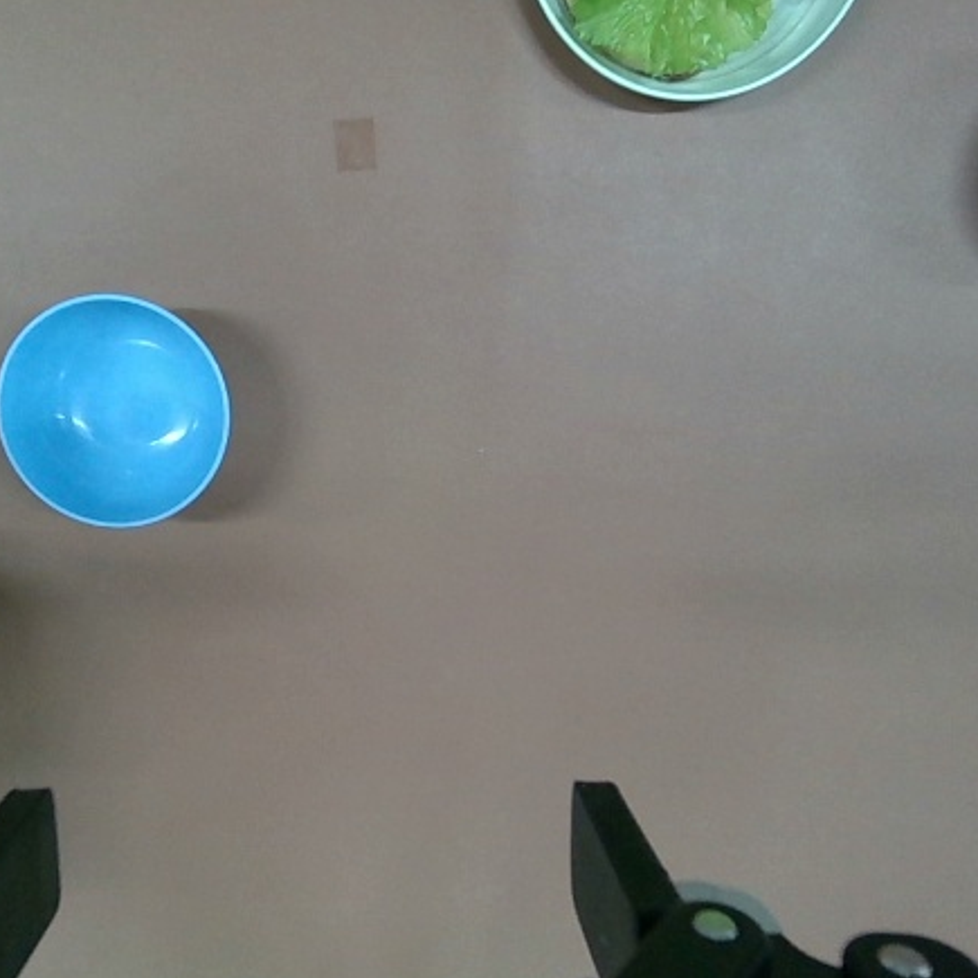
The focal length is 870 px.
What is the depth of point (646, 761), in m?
0.60
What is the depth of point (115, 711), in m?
0.60
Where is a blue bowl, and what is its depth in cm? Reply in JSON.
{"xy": [113, 408], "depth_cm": 54.6}
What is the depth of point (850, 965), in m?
0.10
